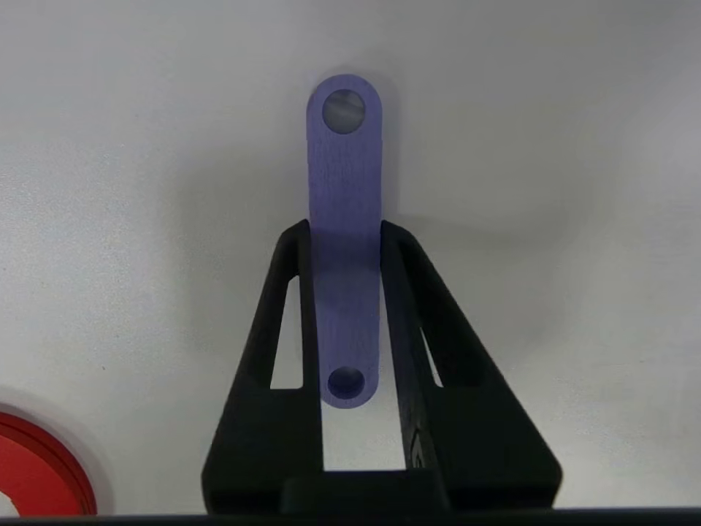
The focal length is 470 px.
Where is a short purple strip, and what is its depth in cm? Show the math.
Pixel: (343, 182)
Edge pixels: (344, 74), (344, 408)
Size in pixels = 408 - 74 = 334 px
Actual size ≈ 8.1 cm
Distance from the camera = focal length * actual size / size in pixels = 470 * 8.1 / 334 = 11.4 cm
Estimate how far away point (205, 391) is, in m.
0.14
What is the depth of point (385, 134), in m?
0.11
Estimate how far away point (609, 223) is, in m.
0.12
